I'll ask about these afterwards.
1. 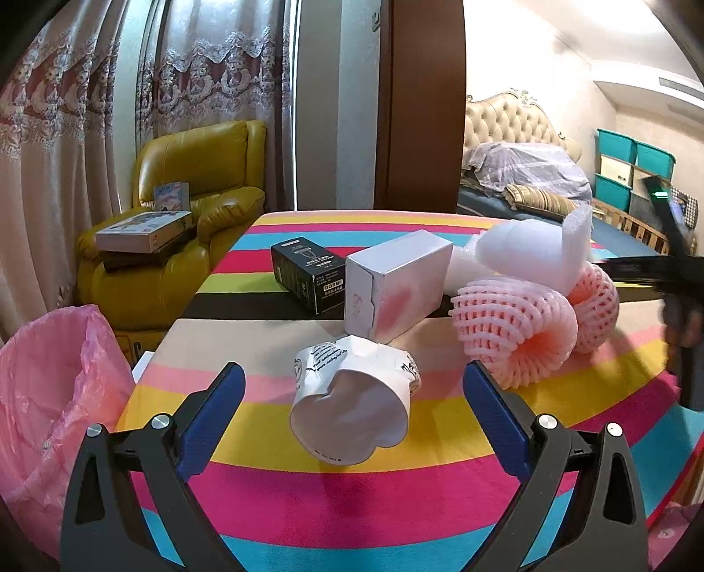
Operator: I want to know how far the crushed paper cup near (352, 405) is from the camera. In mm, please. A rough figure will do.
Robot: 103 mm.
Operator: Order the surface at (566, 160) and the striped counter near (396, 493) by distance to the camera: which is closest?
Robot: The striped counter near (396, 493).
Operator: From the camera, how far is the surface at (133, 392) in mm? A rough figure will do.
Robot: 141 mm.
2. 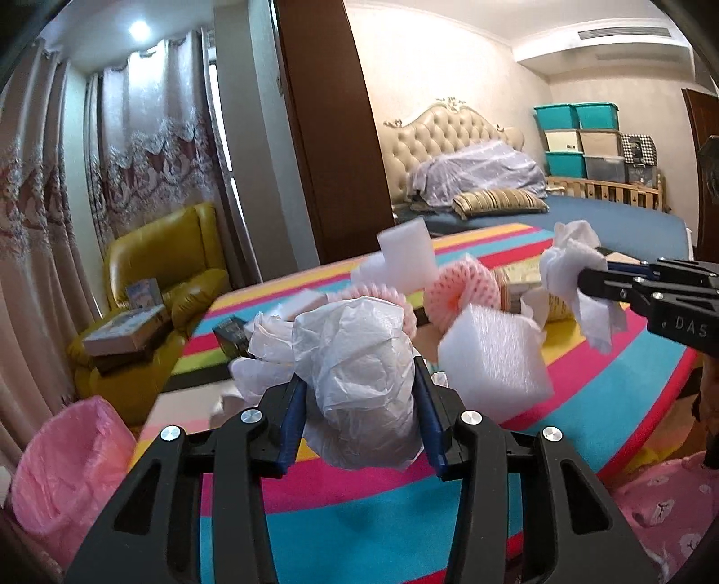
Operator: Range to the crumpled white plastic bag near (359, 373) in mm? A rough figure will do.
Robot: 93 mm.
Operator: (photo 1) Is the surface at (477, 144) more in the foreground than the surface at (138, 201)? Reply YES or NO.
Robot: NO.
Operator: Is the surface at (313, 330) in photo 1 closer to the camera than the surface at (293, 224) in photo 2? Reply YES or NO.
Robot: YES.
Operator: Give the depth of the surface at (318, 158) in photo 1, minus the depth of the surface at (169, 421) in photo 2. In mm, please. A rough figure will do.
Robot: 1170 mm.
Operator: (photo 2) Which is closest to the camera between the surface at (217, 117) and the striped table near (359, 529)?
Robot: The striped table near (359, 529).
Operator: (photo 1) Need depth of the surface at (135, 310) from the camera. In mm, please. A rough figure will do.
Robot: 736 mm.
